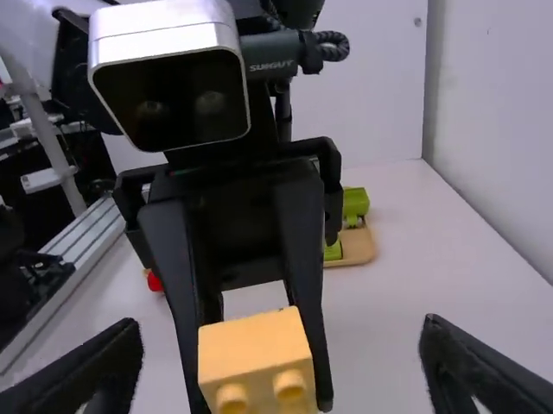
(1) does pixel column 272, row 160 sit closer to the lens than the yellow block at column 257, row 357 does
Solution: no
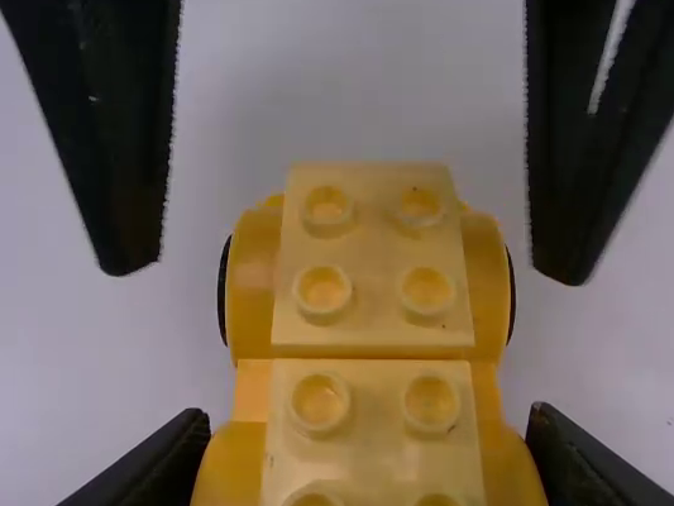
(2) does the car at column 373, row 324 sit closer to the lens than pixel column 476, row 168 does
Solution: yes
